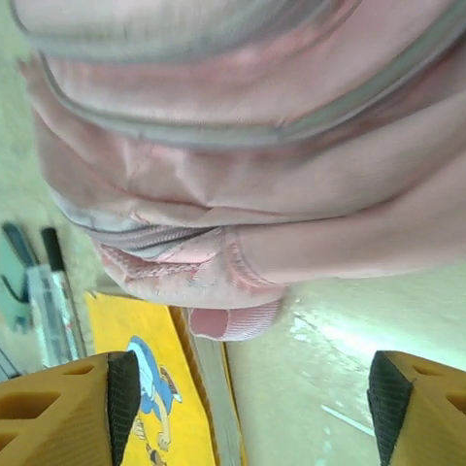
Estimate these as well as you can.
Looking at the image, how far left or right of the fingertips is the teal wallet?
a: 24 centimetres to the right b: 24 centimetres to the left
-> b
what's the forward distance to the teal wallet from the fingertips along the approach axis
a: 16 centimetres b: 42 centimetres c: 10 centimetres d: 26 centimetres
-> d
